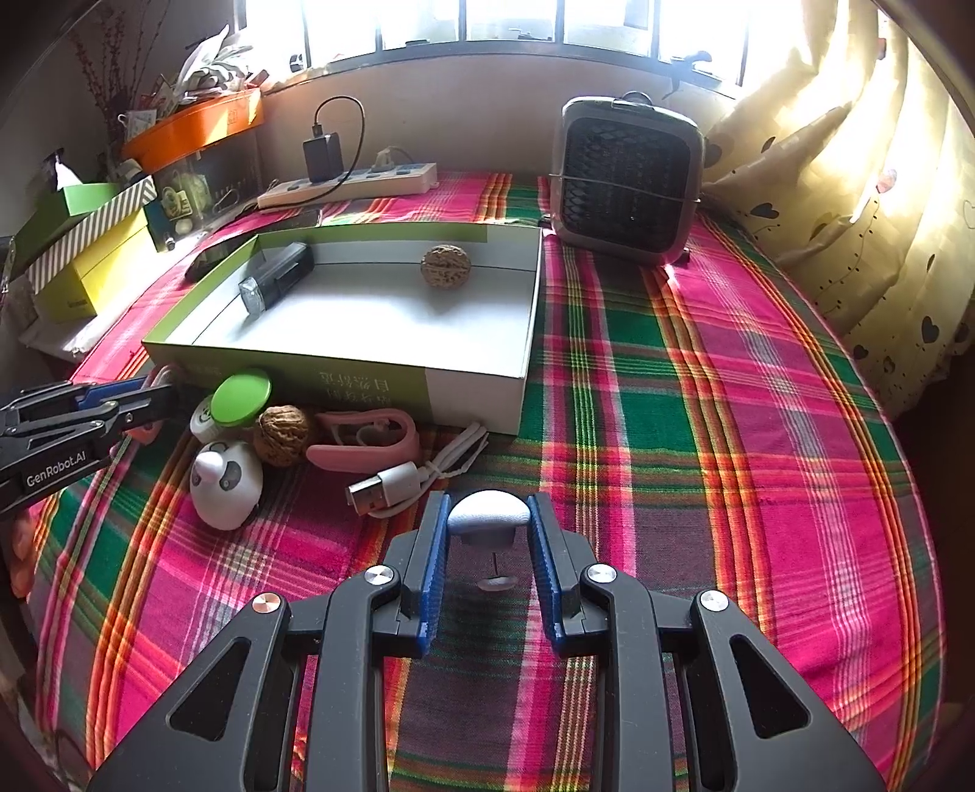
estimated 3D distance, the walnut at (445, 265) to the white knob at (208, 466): 17.3 cm
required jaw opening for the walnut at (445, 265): 3.2 cm
